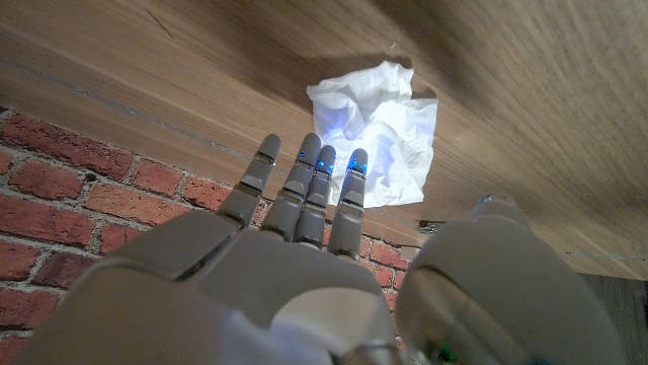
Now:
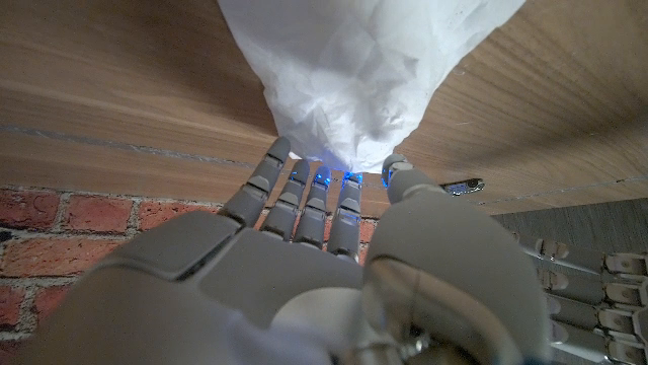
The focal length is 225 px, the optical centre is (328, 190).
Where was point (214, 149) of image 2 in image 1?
hidden
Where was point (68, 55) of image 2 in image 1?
[215, 101]
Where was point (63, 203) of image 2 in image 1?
[134, 162]
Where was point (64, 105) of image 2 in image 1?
[191, 116]
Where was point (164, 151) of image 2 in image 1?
[230, 149]
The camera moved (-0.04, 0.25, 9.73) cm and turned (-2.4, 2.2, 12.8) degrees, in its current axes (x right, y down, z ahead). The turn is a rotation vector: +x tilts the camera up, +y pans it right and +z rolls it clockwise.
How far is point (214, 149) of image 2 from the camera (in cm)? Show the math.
Same point in image 1: hidden, so can't triangulate
Estimated depth ≈ 22.9 cm
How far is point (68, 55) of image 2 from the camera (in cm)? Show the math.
Same point in image 1: (215, 101)
Lens distortion: small, but non-square pixels can throw off triangulation
Estimated depth ≈ 11.7 cm
